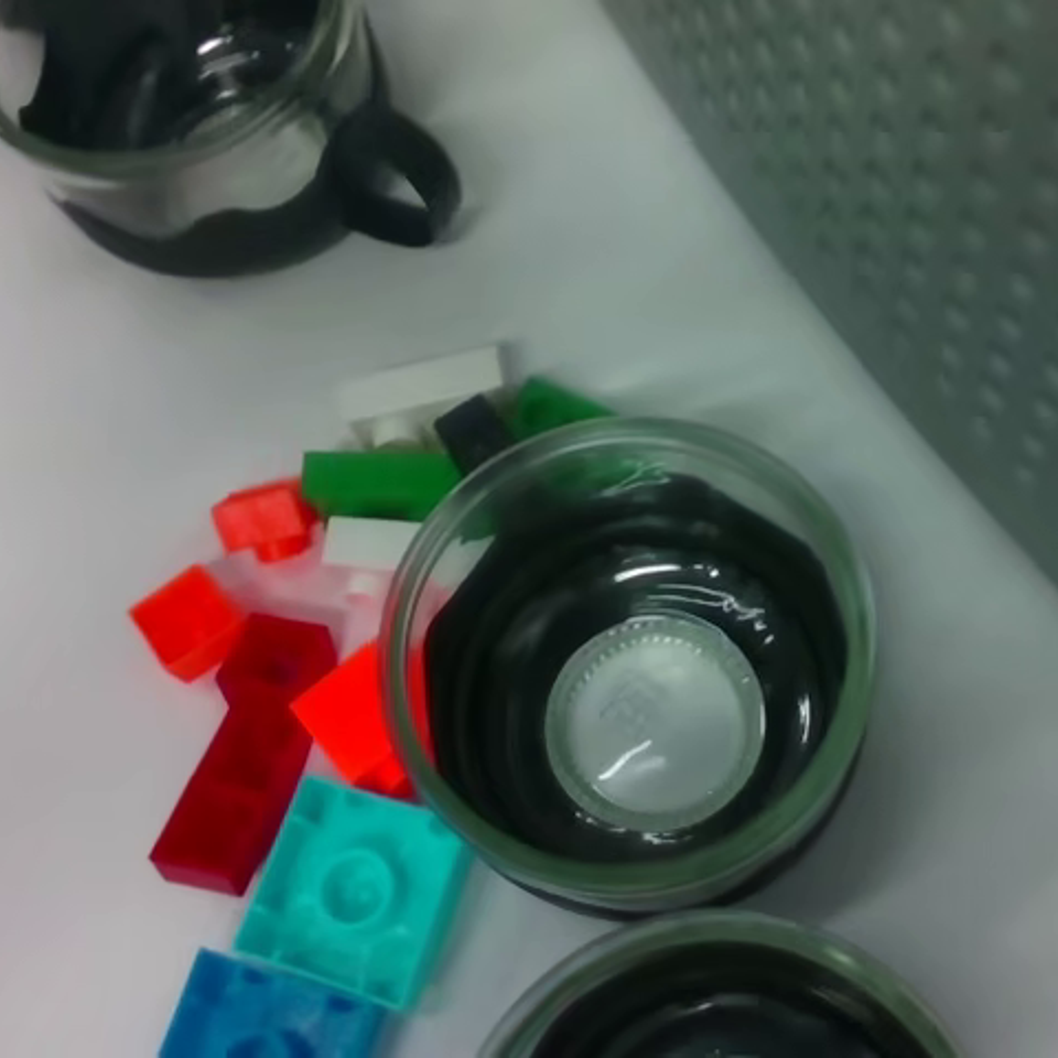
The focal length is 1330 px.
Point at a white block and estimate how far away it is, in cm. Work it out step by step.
Position in the image: (389, 406)
Edges: (343, 418), (502, 381)
Size in the image = √((502 - 343)² + (418 - 381)²) = 163 px
Real size ≈ 3.2 cm
Distance from the camera = focal length × real size / size in the image = 1330 × 3.2 / 163 = 26.1 cm
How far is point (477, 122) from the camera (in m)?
0.300
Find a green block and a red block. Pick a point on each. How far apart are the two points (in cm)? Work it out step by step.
Green block: pixel (393, 483), depth ≈ 25.4 cm
Red block: pixel (192, 622), depth ≈ 24.9 cm
Gap in the image plane ≈ 4.4 cm
Depth gap = 25.4 - 24.9 = 0.5 cm
Distance = √(gap in the image plane² + depth gap²) = √(4.4² + 0.5²) = 4.4 cm
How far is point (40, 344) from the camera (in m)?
0.289
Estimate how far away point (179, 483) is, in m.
0.273
